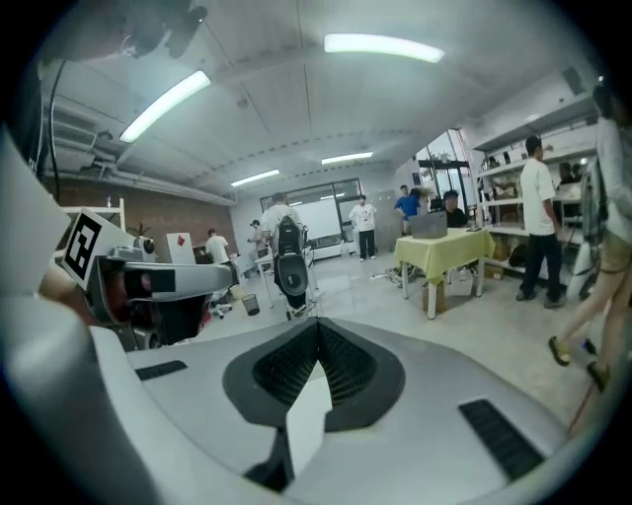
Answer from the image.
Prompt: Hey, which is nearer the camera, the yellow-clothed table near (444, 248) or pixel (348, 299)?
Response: yellow-clothed table near (444, 248)

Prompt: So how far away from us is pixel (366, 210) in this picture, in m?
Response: 3.68

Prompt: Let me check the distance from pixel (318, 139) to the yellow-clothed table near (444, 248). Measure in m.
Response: 2.90

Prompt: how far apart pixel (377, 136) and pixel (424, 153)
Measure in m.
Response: 3.21

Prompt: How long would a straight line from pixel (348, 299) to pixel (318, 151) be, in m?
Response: 3.17

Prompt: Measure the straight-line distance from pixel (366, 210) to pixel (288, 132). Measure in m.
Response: 2.52

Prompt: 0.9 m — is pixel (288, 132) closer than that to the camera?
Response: no

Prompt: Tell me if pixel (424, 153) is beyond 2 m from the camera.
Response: yes

